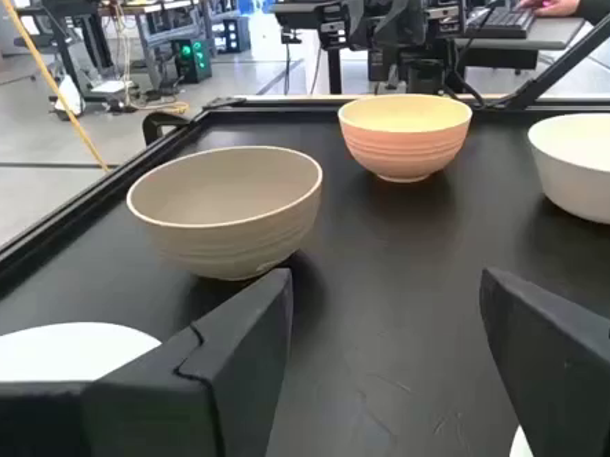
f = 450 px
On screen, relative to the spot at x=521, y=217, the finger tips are lower.
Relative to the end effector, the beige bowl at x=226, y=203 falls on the left.
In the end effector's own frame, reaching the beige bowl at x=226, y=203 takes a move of 12.6 cm to the left, 7.9 cm down and 30.3 cm forward.
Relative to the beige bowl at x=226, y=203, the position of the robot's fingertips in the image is lower.
